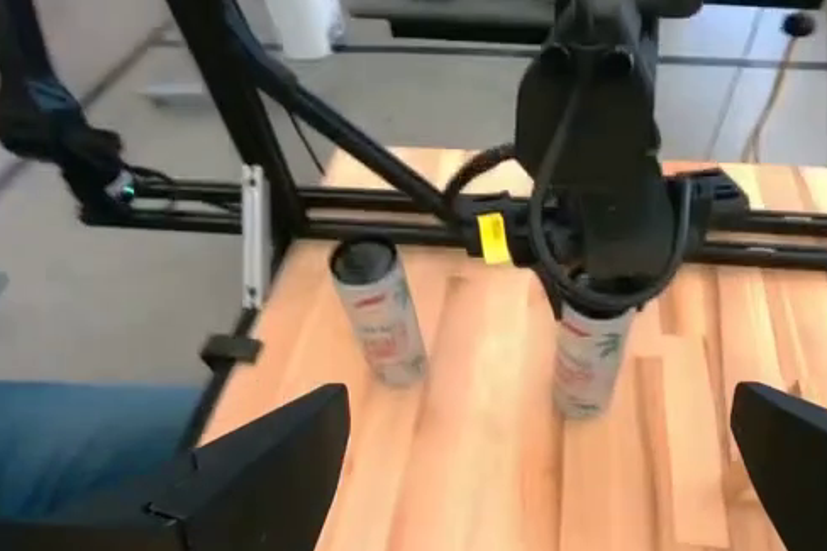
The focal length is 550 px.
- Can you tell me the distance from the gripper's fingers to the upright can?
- 32.4 centimetres.
